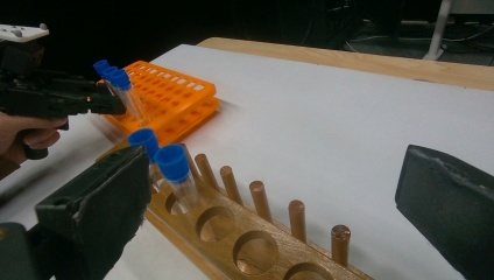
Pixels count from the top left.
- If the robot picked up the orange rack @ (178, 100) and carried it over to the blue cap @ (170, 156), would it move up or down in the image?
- down
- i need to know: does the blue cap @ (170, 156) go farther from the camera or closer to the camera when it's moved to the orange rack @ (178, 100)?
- farther
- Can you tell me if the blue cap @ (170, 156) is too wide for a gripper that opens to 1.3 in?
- no
